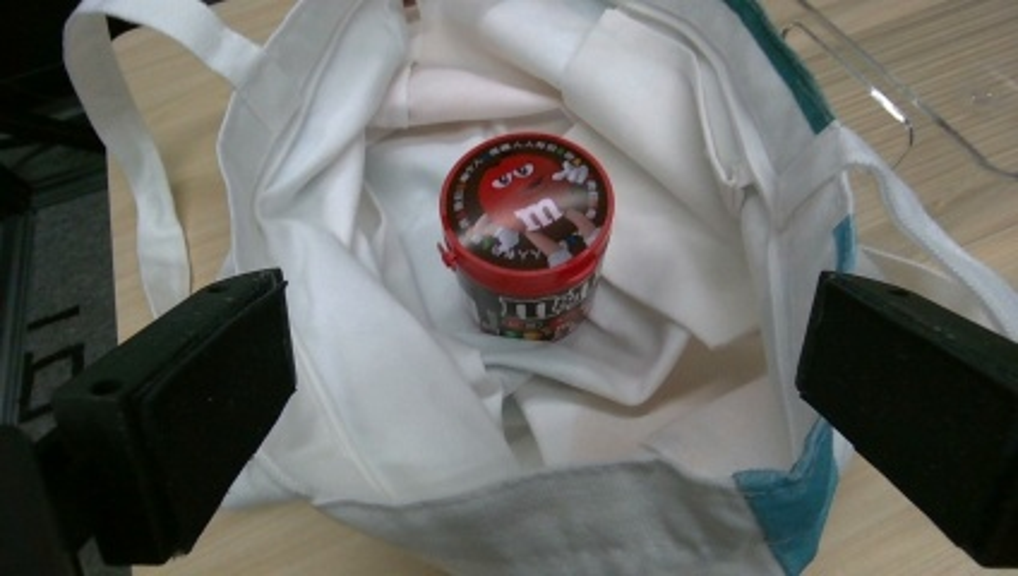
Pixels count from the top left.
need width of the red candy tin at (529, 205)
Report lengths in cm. 6.0 centimetres
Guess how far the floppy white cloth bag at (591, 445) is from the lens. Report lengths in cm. 20.8 centimetres
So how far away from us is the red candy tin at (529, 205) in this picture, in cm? 18.8 centimetres
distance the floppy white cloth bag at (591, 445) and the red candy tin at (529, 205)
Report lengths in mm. 98 millimetres
